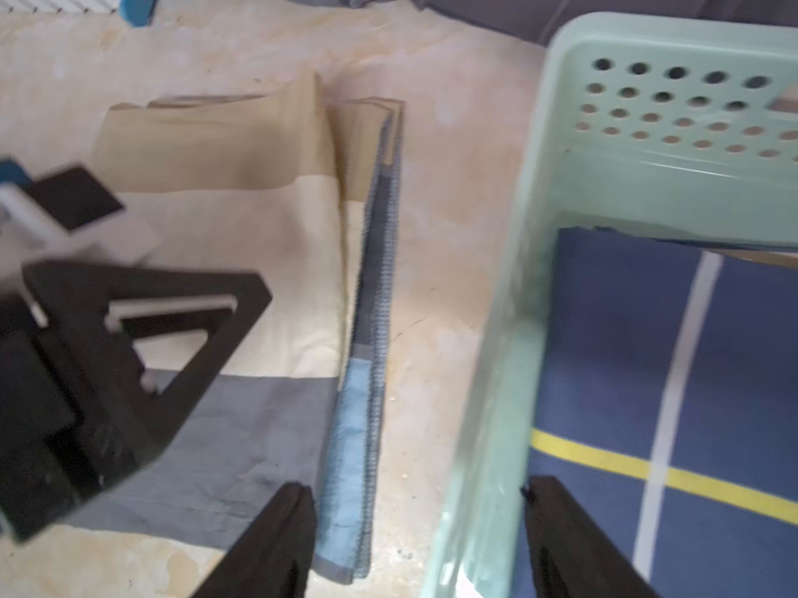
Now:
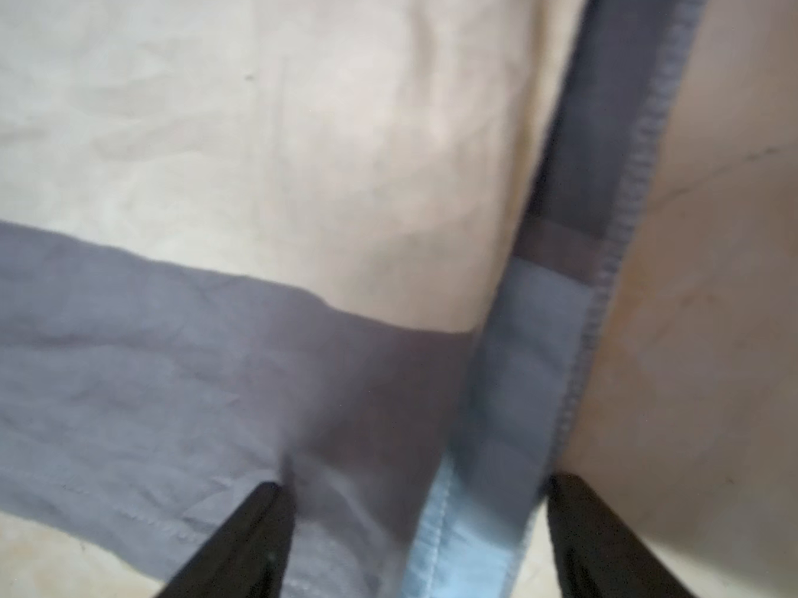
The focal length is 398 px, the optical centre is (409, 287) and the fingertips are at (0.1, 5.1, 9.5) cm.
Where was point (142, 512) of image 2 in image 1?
[199, 503]
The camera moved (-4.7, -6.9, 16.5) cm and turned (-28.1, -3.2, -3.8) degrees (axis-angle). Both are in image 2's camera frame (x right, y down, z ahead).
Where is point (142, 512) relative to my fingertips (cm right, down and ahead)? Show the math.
In image 1: (199, 503)
Lens distortion: small
Without the rotation = (199, 503) rotated by (28.1, 3.2, 3.8) degrees = (243, 276)
Shift in y = 276 - 512 = -236 px
Pixels from centre = 276 - 287 = -11 px
Depth = (focal length * move down - pixels from centre * move ahead) / shift = (398 * (-6.9) - (-11) * 16.5) / (-236) = (-2746.2 - (-181.5)) / (-236) = -2564.7 / (-236) = 10.9 cm
Right of the camera ≈ -7.3 cm
Down from the camera ≈ 5.8 cm
From the fingertips = (right, down, depth) - fingertips = (-7.3, 5.8, 10.9) - (0.1, 5.1, 9.5) = (-7.4, 0.7, 1.4) cm
Would closing now pinch that exact spot? no
